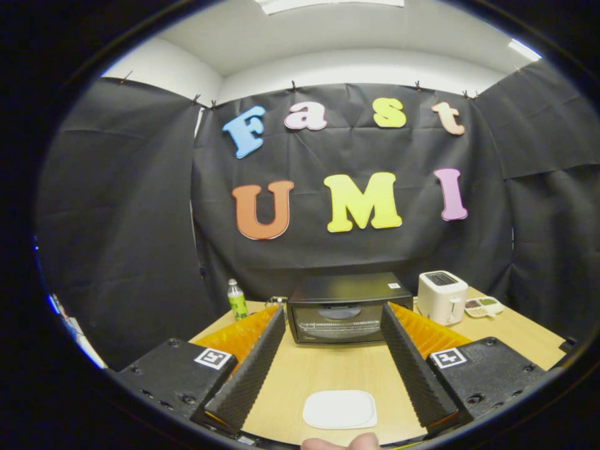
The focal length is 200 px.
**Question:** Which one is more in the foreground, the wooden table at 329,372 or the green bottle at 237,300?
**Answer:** the wooden table

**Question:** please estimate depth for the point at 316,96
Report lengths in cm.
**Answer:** 99.2 cm

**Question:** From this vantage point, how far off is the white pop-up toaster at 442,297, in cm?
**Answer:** 44.2 cm

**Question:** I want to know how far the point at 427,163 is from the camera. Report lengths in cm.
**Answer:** 85.9 cm

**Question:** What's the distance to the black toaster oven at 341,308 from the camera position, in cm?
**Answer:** 47.9 cm

